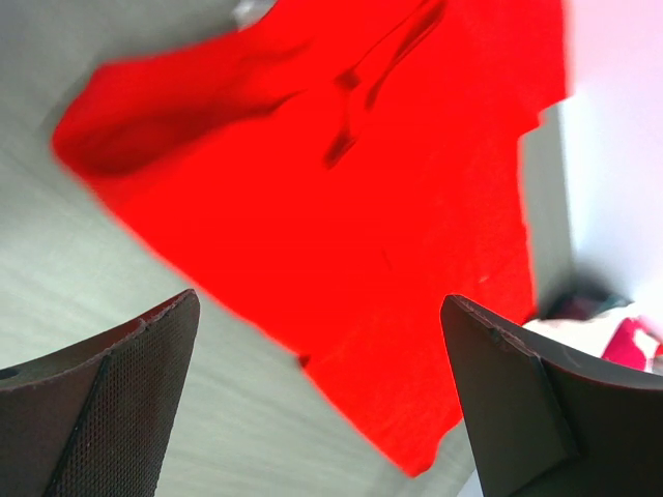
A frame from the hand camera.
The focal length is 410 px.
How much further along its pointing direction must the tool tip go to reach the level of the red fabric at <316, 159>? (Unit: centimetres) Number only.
14.9
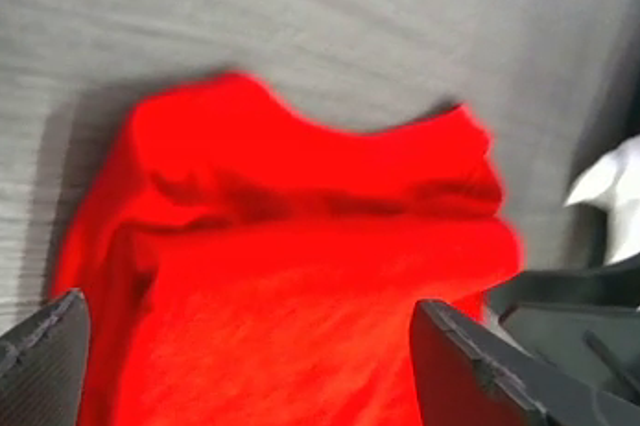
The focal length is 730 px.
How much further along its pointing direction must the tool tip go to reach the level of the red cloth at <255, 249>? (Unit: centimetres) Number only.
5.0
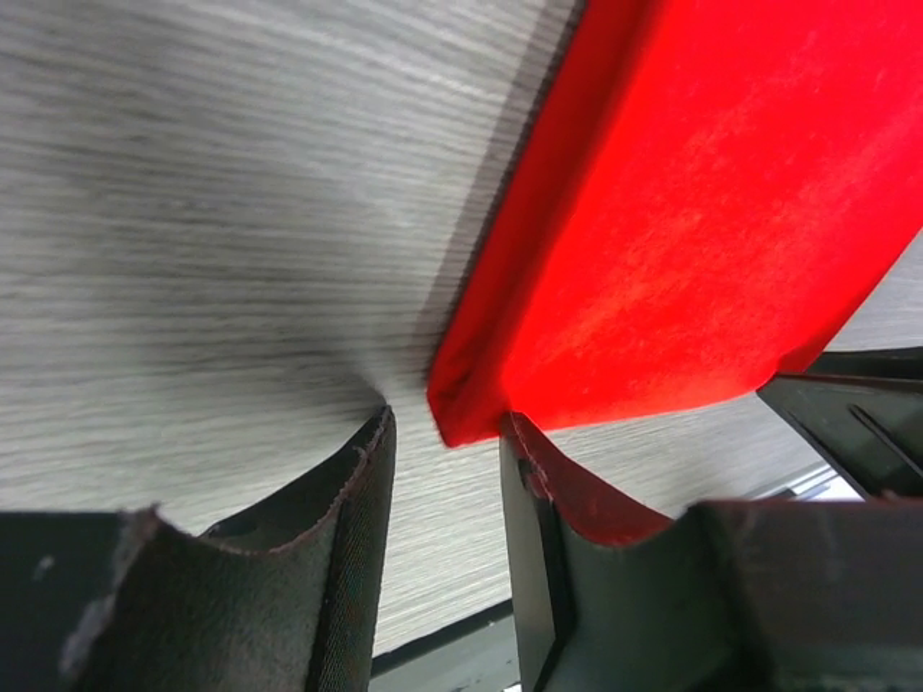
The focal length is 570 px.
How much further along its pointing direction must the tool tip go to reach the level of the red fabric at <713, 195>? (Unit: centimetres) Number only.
5.0
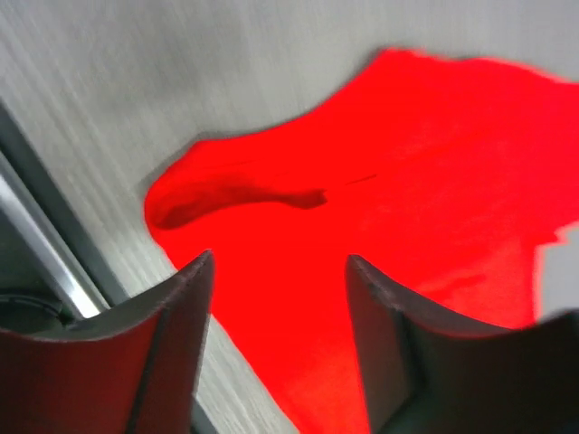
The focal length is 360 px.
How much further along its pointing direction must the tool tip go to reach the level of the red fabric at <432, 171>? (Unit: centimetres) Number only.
14.8
